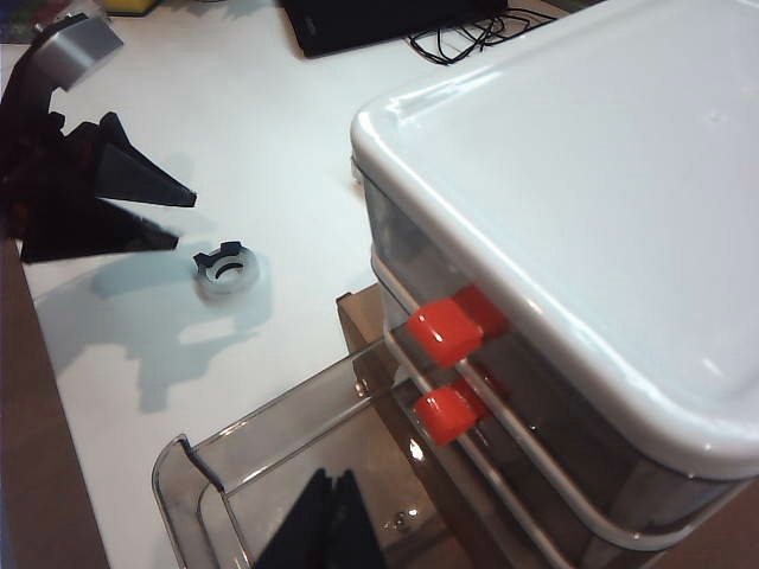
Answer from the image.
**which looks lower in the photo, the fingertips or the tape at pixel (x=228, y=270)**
the fingertips

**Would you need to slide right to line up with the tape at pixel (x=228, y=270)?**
nope

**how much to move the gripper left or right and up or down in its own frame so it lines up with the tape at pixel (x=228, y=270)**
left by 13.2 cm; down by 14.8 cm

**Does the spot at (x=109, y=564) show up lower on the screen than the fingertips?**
yep

